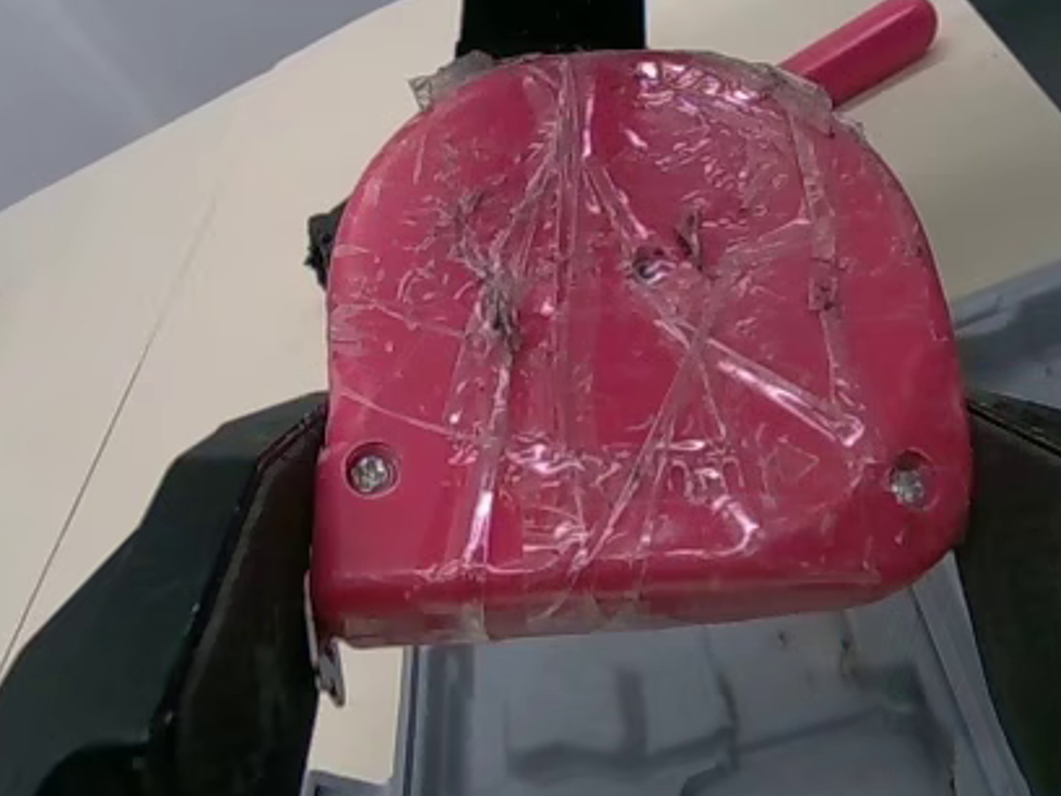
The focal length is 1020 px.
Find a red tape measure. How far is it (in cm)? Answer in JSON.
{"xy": [630, 370], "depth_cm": 8.8}
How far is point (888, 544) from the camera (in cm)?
8.2
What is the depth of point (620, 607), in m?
0.08
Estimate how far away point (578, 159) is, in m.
0.10
